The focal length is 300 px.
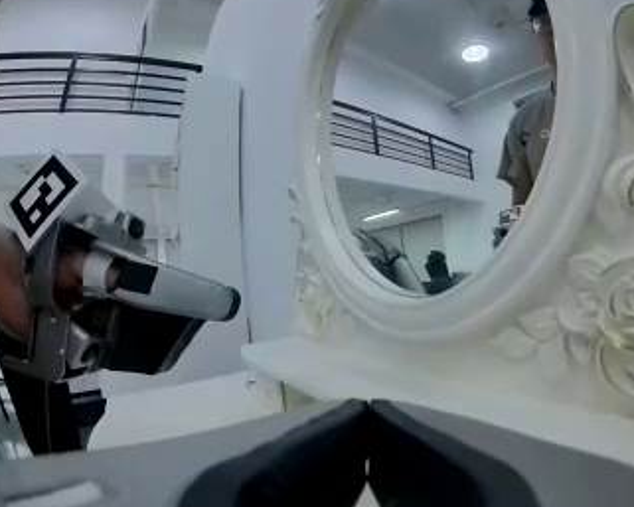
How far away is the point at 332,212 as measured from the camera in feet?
1.79

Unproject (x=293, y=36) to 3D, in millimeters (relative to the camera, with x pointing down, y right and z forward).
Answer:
(-619, -88, 753)

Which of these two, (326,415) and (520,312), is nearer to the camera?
(326,415)

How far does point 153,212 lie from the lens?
3212 millimetres

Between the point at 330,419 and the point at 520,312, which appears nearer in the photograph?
the point at 330,419

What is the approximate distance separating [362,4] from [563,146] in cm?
47.6

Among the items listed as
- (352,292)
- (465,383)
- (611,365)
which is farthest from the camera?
(352,292)

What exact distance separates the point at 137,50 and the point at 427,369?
14.653 feet

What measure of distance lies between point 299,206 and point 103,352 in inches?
17.05

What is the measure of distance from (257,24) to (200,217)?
83.7 cm

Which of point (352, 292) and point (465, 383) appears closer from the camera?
point (465, 383)

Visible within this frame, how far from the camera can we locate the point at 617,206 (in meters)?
0.15

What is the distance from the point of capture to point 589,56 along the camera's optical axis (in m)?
0.15

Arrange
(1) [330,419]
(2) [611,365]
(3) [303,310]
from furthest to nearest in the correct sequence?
(3) [303,310], (2) [611,365], (1) [330,419]

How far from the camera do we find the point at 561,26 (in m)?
0.16

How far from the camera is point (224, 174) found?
1222mm

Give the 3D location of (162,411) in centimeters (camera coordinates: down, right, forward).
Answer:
(28.8, -29.4, 50.1)

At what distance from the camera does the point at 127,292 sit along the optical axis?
186 millimetres

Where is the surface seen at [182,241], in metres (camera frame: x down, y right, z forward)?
(-0.045, -0.521, 1.136)

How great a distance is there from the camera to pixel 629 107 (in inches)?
5.23

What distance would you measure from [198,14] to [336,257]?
4.45 meters

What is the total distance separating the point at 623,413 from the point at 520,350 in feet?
0.35

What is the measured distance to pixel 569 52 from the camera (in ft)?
0.54
